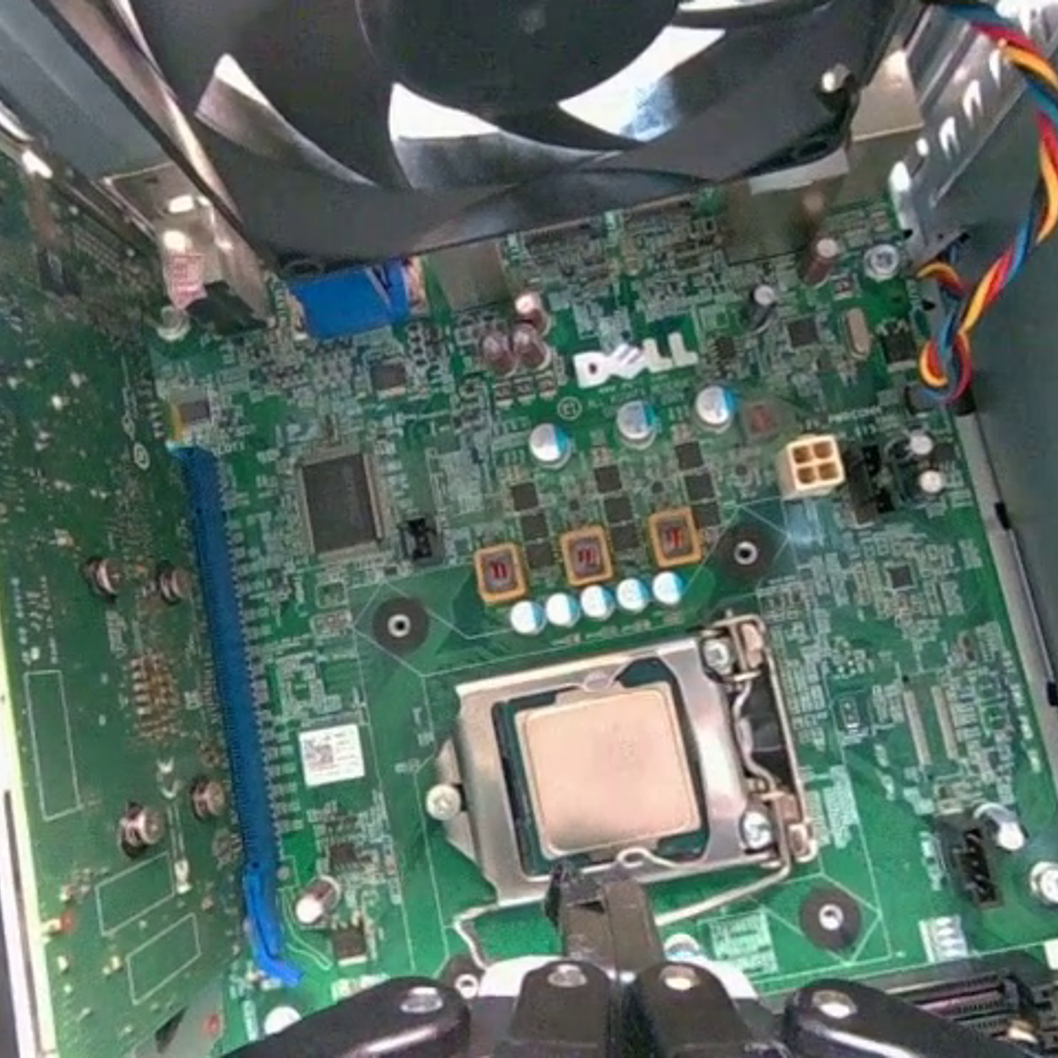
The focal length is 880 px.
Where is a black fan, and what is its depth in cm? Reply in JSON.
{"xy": [322, 186], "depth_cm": 12.9}
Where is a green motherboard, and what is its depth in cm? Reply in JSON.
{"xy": [402, 505], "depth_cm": 19.1}
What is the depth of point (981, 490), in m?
0.190
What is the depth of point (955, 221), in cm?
18.1
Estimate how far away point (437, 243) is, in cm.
14.2
